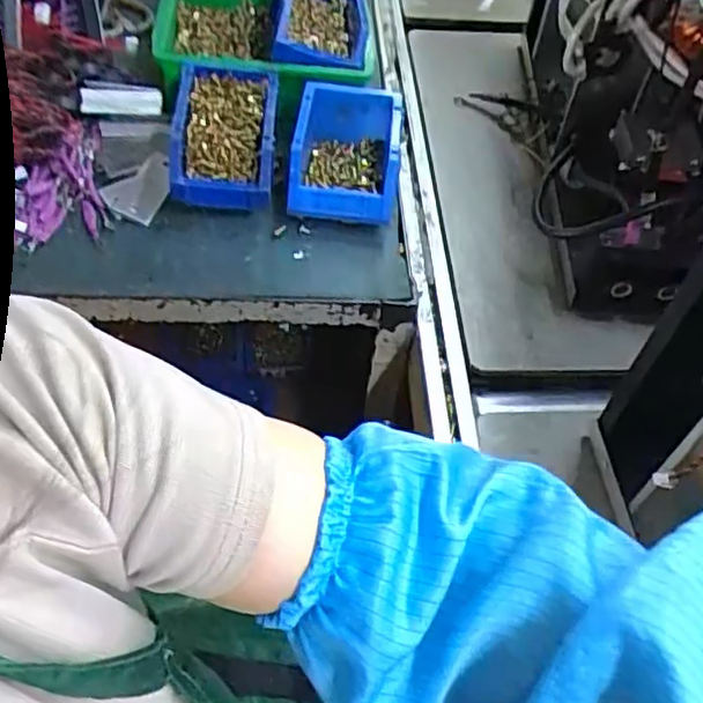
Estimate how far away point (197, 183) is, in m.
0.731
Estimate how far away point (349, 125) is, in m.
0.738
